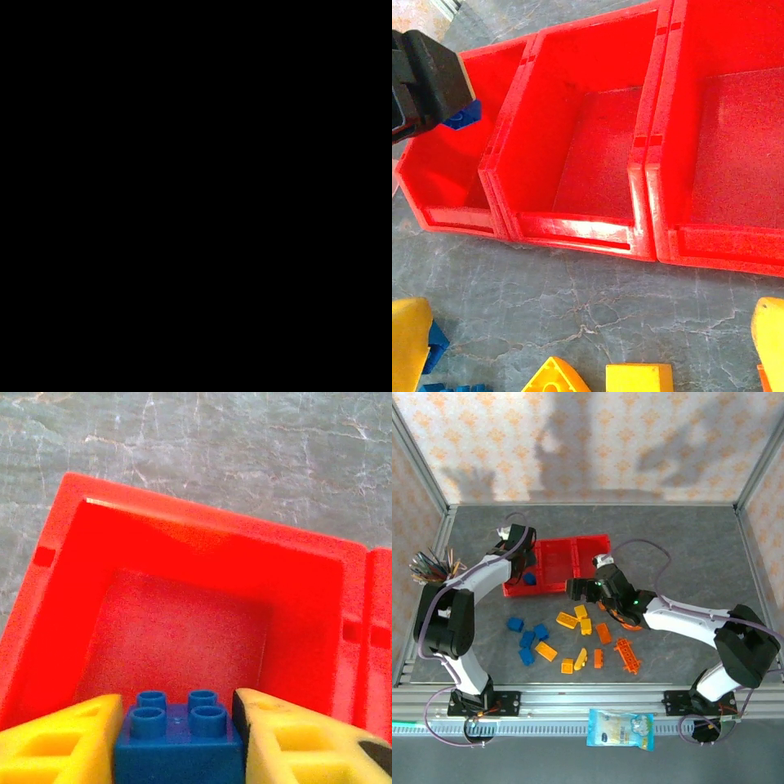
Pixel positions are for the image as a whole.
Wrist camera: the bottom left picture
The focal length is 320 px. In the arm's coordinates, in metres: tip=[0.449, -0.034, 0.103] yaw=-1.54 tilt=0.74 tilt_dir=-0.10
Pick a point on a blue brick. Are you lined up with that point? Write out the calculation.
Blue brick: at (176, 747)
Where the gripper would land if it went straight down: (181, 707)
Error right in the image: about -0.003 m
Error up in the image: about -0.008 m
Image right, in the arm's axes = (cos(yaw), sin(yaw)) = (cos(-1.54), sin(-1.54)) = (0.031, -1.000)
Image up, in the arm's axes = (-sin(yaw), cos(yaw)) = (1.000, 0.031)
Move = error right * image right + error up * image up = -0.003 * (0.031, -1.000) + (-0.008) * (1.000, 0.031) = (-0.008, 0.003) m
Goal = tip + move = (0.449, -0.034) + (-0.008, 0.003) = (0.441, -0.031) m
Length of the move = sqrt((-0.008)^2 + 0.003^2) = 0.009 m
Lined up (within 0.02 m)? 0.009 < 0.02, so yes
